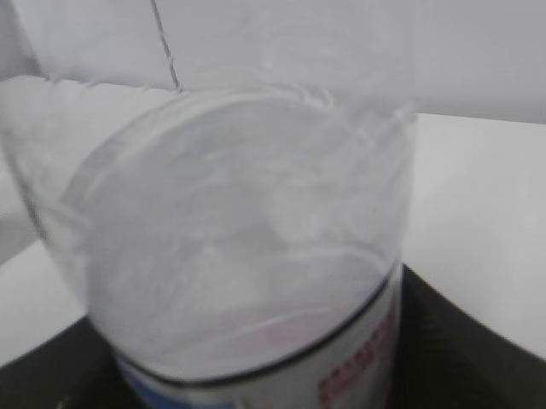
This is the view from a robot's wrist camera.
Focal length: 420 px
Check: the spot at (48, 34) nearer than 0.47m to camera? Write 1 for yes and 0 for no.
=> 0
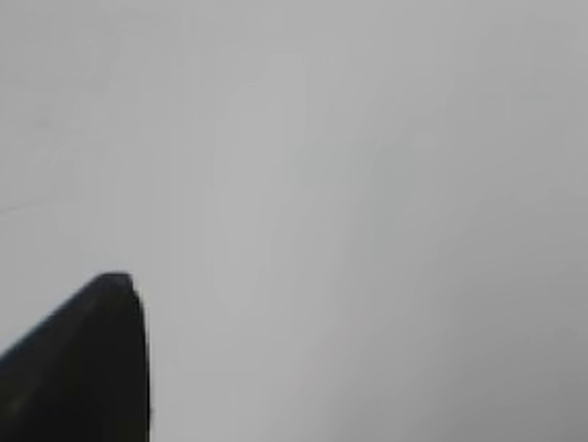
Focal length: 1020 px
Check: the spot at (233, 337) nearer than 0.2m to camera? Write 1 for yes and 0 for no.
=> 0
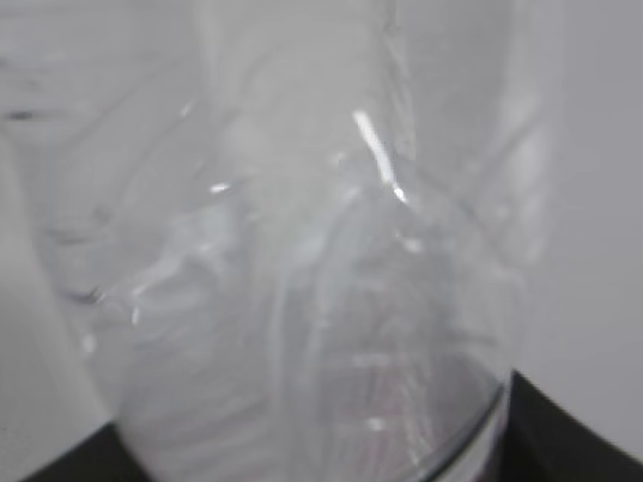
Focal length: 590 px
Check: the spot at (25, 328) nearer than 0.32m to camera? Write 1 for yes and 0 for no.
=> 1
